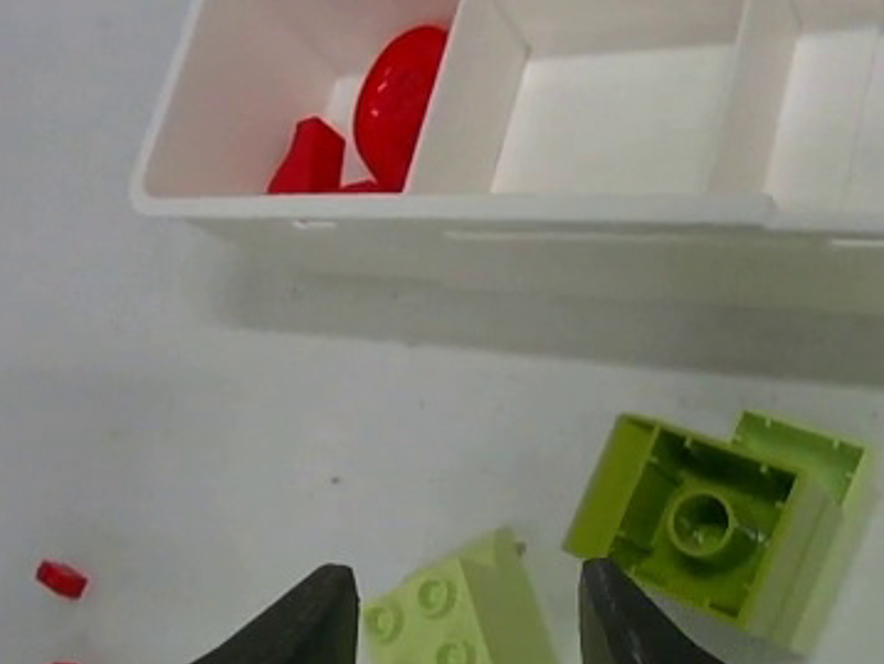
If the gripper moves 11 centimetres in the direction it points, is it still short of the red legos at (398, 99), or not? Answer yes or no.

yes

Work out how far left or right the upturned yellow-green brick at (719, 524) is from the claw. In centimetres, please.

Looks like 4.7 centimetres to the right.

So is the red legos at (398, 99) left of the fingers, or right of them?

left

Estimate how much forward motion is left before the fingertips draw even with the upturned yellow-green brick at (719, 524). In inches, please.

Estimated 1.2 inches.

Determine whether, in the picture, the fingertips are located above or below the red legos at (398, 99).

The fingertips appear below the red legos at (398, 99) in the picture.

